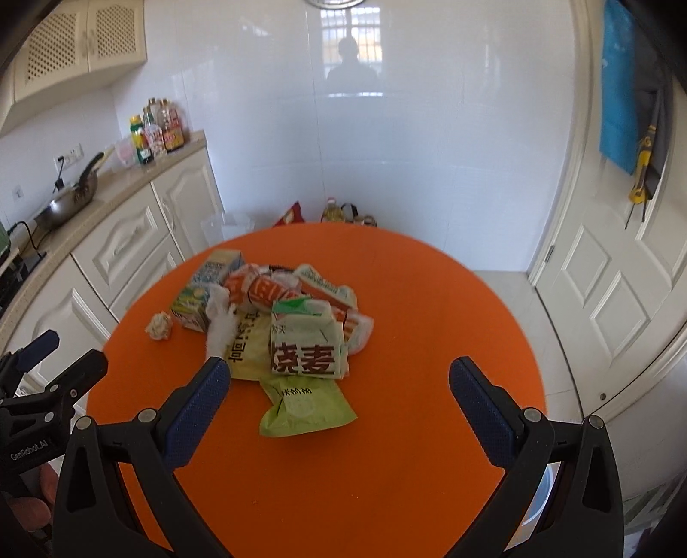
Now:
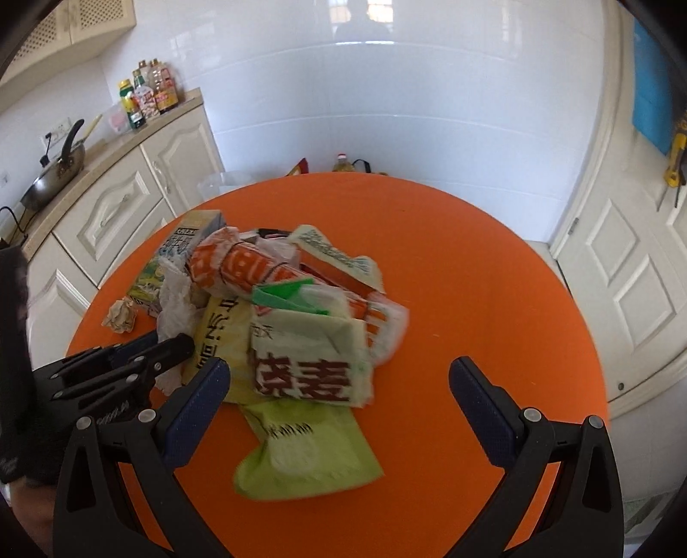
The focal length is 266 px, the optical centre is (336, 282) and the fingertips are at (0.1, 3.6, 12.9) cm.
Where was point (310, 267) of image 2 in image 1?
[308, 292]
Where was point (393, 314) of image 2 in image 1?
[363, 321]
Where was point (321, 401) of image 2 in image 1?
[316, 375]
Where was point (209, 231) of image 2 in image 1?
[234, 266]
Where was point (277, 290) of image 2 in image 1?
[289, 303]
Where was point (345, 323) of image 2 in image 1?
[330, 320]
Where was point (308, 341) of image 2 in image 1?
[308, 333]
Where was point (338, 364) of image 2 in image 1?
[327, 347]
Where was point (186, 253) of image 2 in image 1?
[217, 281]
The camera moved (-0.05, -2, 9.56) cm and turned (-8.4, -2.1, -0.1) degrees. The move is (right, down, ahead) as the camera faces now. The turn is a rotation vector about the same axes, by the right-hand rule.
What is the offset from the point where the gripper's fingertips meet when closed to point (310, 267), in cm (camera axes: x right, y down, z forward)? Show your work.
Match in image 1: (308, 292)
Lens distortion: small
Corrected for the turn = (308, 292) rotated by (8.4, 2.1, 0.1) degrees = (318, 253)
Parallax in y = 253 - 267 = -14 px
Pixels from centre = 253 - 282 = -29 px
Depth = (focal length * move down - pixels from centre * move ahead) / parallax = (266 * (-2) - (-29) * 9.56) / (-14) = (-532 - (-277.24)) / (-14) = -254.76 / (-14) = 18.2 cm
Right of the camera = (x - centre x) * depth / focal length = (310 - 336) * 18.2 / 266 = -1.8 cm
Down from the camera = (y - centre y) * depth / focal length = (267 - 282) * 18.2 / 266 = -1.0 cm
Offset = (right, down, depth) - fingertips = (-1.8, -1.0, 18.2) - (0.1, 3.6, 12.9) = (-1.9, -4.6, 5.3) cm
Is that point where the fingertips would close? no
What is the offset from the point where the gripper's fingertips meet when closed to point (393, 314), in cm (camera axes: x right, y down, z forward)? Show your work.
Match in image 1: (363, 321)
Lens distortion: small
Corrected for the turn = (363, 321) rotated by (8.4, 2.1, 0.1) degrees = (373, 282)
Parallax in y = 282 - 314 = -32 px
Pixels from centre = 282 - 282 = 0 px
Depth = (focal length * move down - pixels from centre * move ahead) / parallax = (266 * (-2) - 0 * 9.56) / (-32) = (-532 - 0) / (-32) = -532 / (-32) = 16.6 cm
Right of the camera: about 3.7 cm
Down from the camera: about 2.1 cm
Offset = (right, down, depth) - fingertips = (3.7, 2.1, 16.6) - (0.1, 3.6, 12.9) = (3.6, -1.5, 3.7) cm
Is that point where the fingertips would close? no
